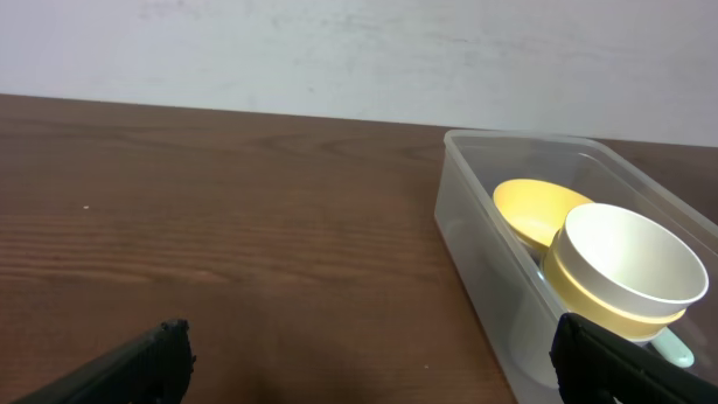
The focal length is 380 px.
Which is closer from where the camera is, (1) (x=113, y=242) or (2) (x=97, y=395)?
(2) (x=97, y=395)

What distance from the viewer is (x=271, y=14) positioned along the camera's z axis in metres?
0.51

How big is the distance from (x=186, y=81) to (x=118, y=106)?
10.3 cm

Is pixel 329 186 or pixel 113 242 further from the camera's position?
pixel 329 186

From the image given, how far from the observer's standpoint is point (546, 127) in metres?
0.66

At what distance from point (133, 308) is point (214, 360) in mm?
78

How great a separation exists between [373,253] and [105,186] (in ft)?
0.94

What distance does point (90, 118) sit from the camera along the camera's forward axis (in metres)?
0.51

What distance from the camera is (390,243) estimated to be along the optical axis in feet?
1.24

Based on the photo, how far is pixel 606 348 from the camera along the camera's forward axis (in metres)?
0.07

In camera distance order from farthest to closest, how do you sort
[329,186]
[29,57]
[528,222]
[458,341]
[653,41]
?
[653,41], [29,57], [329,186], [528,222], [458,341]

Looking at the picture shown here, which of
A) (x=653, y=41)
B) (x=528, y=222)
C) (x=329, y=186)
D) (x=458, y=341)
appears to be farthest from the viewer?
(x=653, y=41)

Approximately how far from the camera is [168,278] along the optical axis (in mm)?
309

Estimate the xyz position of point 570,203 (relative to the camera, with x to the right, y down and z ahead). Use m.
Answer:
(0.210, 0.002, 0.372)

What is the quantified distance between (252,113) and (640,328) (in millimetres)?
537

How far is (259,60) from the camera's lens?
54.0 cm

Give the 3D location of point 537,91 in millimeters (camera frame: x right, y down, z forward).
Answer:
(293, -181, 614)

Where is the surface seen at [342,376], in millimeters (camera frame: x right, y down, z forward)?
(-11, 119, 259)

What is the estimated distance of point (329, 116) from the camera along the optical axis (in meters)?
0.60

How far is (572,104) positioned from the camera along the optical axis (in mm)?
634

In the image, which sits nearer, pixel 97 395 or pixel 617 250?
pixel 97 395

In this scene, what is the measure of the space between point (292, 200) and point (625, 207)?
333 mm

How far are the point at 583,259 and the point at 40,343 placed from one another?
1.118ft
